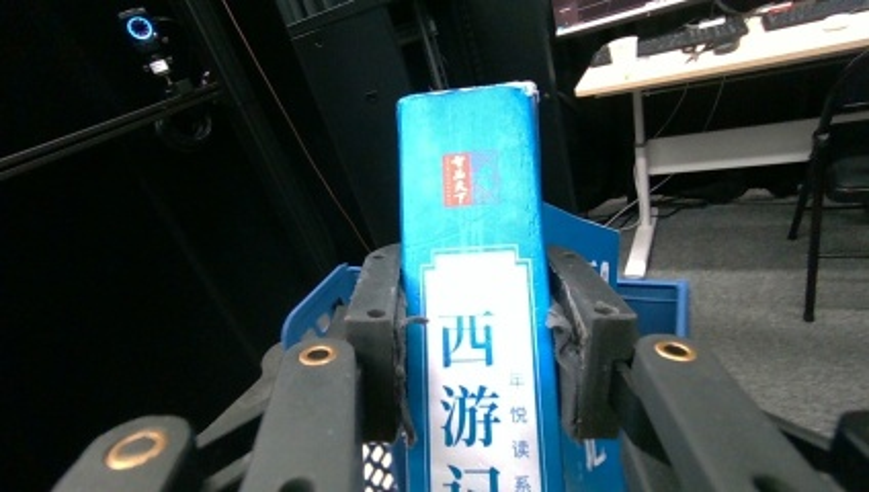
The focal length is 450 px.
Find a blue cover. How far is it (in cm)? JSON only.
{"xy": [480, 361], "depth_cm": 8.6}
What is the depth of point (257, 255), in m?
1.52
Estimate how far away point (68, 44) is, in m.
1.04
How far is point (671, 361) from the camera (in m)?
0.06
